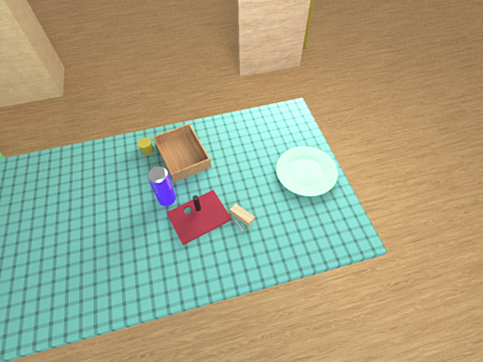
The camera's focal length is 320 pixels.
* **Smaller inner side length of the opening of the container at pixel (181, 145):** 12.0 cm
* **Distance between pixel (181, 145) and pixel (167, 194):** 23.6 cm
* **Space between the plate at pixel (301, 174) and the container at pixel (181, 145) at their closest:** 20.5 cm
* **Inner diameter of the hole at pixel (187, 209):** 2.5 cm
